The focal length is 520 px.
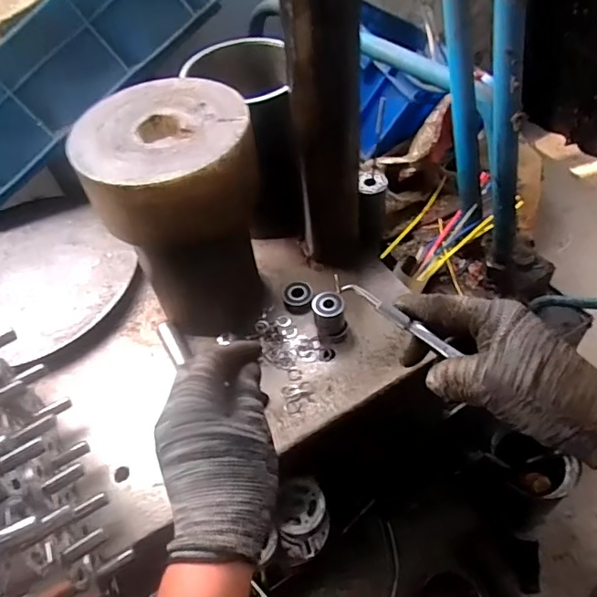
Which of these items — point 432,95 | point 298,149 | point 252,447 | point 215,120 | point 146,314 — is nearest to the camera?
point 252,447

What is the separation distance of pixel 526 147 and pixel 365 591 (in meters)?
0.914

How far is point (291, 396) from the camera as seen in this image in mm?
505

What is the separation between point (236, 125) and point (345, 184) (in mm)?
158

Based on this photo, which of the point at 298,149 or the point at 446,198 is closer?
the point at 298,149

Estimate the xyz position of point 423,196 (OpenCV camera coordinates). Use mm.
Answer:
(188, -154, 789)

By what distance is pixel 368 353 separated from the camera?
52.6 cm

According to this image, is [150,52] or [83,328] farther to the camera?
[150,52]

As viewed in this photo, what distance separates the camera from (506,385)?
0.326 m

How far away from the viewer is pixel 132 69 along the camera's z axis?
0.625 metres

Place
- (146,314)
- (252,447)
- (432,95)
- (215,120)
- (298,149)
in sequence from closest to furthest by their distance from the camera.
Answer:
(252,447) < (215,120) < (298,149) < (146,314) < (432,95)

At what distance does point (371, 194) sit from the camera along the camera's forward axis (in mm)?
576

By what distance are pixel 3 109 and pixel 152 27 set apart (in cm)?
20.1

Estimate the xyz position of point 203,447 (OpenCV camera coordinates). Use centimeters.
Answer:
(-6.0, 9.5, 33.1)

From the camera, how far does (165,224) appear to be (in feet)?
1.377

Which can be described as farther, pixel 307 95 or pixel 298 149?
pixel 298 149

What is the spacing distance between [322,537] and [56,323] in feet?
1.675

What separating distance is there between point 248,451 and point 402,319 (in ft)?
0.475

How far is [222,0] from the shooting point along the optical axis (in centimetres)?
64.6

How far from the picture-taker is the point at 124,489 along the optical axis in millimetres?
463

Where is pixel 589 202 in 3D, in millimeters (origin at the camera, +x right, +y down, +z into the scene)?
(706, -234, 1267)

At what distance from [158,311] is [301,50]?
0.315m

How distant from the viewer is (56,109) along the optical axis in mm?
630
